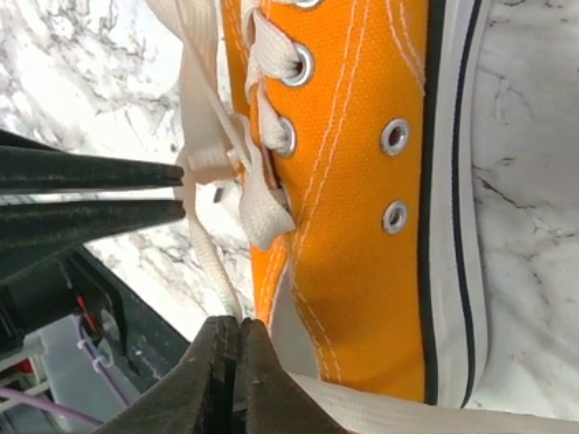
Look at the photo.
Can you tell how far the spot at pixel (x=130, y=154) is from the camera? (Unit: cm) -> 36 centimetres
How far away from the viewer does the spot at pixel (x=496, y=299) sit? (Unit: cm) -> 18 centimetres
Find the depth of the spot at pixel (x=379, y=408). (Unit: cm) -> 16 centimetres
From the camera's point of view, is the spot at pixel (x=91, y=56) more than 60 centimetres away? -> No
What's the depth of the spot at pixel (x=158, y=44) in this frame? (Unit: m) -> 0.28 metres
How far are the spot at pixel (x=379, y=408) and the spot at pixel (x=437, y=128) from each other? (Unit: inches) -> 3 inches
